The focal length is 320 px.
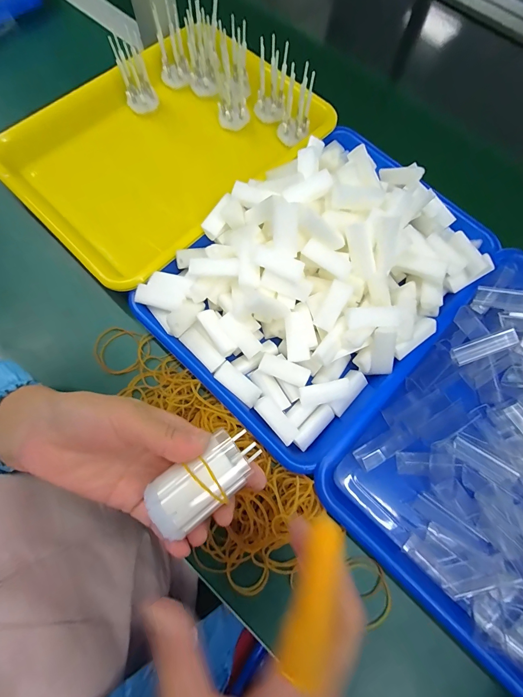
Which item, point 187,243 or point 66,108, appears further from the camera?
point 66,108

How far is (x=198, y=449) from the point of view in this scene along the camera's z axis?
0.194 meters

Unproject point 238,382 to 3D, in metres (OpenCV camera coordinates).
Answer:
(-0.021, 0.032, 0.300)

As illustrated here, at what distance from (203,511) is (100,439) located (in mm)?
77

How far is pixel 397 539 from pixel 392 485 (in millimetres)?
43

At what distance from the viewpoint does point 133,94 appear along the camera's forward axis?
1.286 feet

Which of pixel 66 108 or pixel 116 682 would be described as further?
pixel 66 108

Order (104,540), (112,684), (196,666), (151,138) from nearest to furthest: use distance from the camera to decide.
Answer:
(196,666)
(112,684)
(104,540)
(151,138)

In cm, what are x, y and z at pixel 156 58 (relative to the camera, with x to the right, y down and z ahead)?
(-13.3, -36.9, 41.2)

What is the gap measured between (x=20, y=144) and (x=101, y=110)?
4.06 inches

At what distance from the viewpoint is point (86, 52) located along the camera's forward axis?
0.499 metres

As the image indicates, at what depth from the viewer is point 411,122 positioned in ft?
3.570

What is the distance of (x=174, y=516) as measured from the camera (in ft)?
0.611

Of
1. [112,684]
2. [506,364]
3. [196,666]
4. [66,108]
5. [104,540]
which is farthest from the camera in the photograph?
[66,108]

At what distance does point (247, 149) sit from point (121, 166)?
0.174 m

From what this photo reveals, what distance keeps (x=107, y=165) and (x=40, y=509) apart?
415 mm

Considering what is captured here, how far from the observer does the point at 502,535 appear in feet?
0.858

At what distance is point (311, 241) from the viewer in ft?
0.941

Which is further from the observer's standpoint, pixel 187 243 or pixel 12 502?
pixel 187 243

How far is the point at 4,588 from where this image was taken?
0.185 meters

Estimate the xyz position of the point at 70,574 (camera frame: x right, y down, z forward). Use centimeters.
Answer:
(-13.1, 15.5, 22.2)

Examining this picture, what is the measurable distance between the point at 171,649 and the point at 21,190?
418mm

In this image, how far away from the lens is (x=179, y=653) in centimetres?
15.0
